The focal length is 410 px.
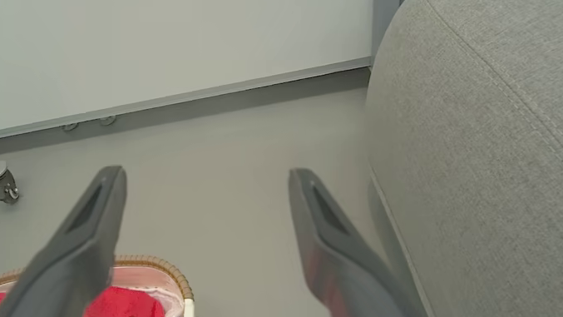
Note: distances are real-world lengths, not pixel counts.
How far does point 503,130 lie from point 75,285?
289mm

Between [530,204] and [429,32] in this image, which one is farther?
[429,32]

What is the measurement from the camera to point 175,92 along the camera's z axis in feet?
2.49

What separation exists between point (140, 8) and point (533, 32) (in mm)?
535

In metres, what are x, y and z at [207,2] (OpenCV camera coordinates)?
(-0.119, -0.255, 0.650)

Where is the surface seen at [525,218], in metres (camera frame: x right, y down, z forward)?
(0.138, 0.034, 0.269)

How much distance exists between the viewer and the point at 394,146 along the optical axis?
0.43 meters

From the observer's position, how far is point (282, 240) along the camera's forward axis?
612 mm

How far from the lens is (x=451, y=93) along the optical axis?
13.42 inches

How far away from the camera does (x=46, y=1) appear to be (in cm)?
59.5

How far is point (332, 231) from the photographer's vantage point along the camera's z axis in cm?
9.2

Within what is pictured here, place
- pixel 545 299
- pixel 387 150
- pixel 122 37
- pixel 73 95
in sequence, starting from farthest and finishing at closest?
pixel 73 95
pixel 122 37
pixel 387 150
pixel 545 299

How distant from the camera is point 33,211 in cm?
69.1

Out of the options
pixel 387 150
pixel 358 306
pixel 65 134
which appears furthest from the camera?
pixel 65 134

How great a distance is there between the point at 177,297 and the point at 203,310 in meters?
0.11

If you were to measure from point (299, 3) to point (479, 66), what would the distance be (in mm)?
415

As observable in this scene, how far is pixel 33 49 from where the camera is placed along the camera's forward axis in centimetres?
64.6

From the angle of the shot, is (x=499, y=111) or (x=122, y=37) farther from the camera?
(x=122, y=37)

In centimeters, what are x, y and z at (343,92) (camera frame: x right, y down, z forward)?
(11.6, -12.7, 83.2)

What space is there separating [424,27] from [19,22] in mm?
614

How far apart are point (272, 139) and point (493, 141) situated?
1.603 ft

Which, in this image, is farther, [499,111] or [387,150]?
[387,150]

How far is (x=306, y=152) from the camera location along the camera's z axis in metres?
0.73
